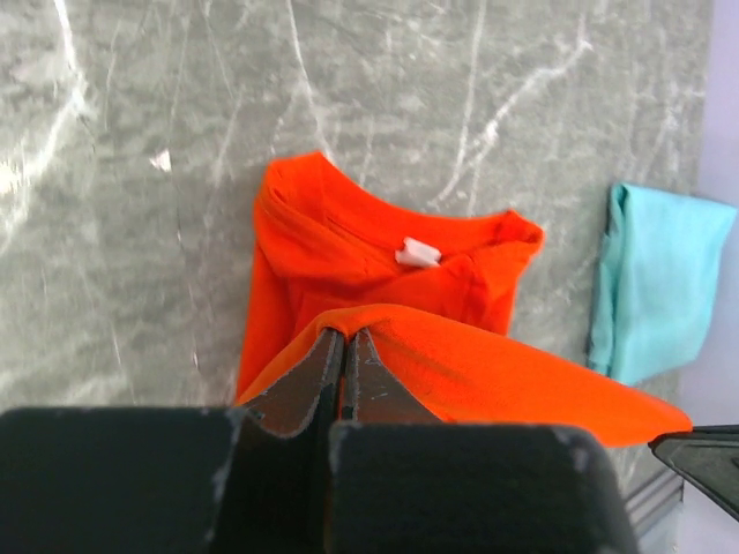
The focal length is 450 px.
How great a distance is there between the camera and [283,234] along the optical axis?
24.9 cm

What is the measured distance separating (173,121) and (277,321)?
11.7cm

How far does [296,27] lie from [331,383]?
0.223 meters

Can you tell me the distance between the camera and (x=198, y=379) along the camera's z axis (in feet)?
0.800

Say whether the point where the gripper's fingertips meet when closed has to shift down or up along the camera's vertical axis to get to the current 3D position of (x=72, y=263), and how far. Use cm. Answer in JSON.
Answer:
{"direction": "up", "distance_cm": 2.5}

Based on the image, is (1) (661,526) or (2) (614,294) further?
(1) (661,526)

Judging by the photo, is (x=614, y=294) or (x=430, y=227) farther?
(x=614, y=294)

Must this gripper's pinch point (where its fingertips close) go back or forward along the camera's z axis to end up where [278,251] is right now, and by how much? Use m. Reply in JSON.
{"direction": "forward", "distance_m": 0.100}

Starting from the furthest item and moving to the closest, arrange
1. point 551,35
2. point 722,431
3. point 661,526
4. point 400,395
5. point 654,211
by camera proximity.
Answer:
point 661,526, point 654,211, point 551,35, point 722,431, point 400,395

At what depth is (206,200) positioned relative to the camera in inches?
9.18

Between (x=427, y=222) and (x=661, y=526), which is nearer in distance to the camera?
(x=427, y=222)

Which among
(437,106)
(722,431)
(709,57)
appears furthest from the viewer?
(709,57)

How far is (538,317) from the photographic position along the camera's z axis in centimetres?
40.4

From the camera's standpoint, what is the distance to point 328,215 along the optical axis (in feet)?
0.888

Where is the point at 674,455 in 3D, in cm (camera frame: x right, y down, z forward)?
(16.2, 9.3, 23.6)

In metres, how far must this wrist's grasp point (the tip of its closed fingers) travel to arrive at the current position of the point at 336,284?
0.121

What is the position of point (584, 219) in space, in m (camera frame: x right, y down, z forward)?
(0.204, -0.057, 0.423)

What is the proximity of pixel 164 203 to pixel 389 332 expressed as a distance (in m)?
0.143

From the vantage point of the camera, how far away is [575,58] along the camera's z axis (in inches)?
15.07

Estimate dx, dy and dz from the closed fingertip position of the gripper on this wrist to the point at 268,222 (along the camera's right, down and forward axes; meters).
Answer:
(-0.048, -0.049, 0.096)

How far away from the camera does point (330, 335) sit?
0.130 m

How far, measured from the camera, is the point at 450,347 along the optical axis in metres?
0.159

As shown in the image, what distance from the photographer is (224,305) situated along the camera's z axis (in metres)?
0.247

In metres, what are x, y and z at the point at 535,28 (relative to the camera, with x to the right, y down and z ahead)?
(0.131, -0.197, 0.351)

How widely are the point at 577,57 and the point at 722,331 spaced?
420 millimetres

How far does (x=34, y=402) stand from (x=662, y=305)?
53.3 centimetres

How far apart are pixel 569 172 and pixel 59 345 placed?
397mm
